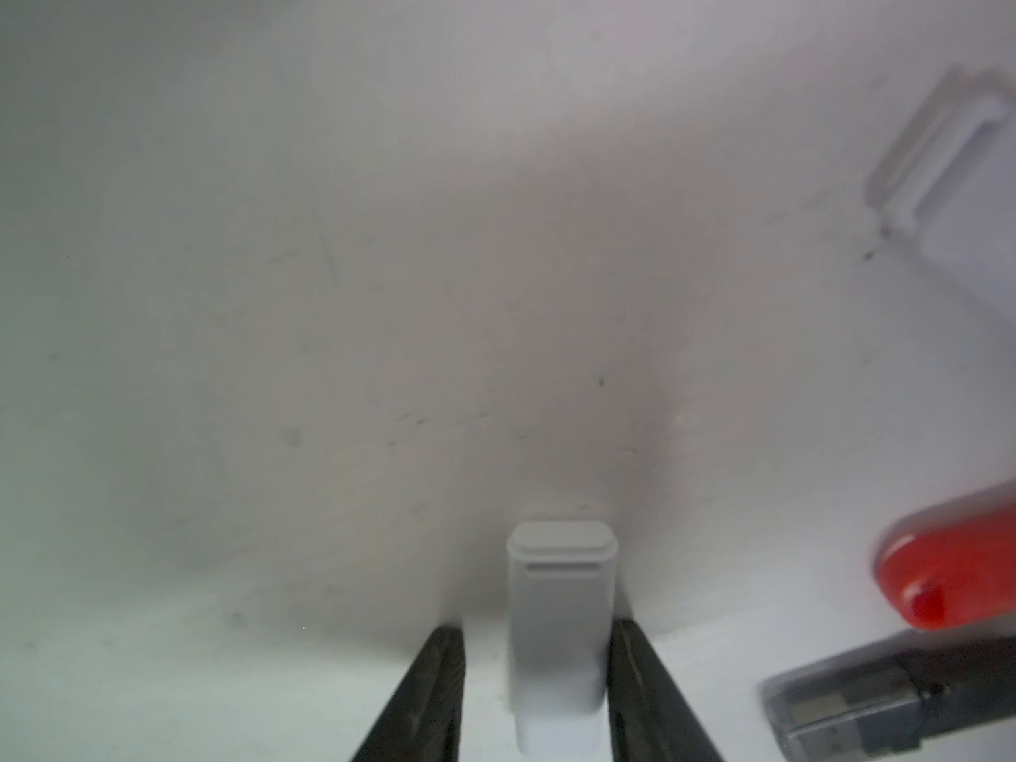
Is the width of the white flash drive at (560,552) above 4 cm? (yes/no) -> No
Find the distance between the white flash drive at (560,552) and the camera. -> Around 76 mm
